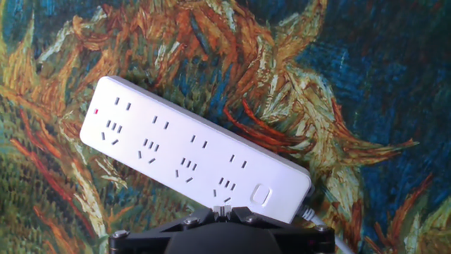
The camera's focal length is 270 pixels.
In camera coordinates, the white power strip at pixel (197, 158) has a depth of 29.4 centimeters.
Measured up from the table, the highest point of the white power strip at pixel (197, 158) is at 3.8 centimeters.
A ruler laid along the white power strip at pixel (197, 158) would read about 26.3 centimeters.
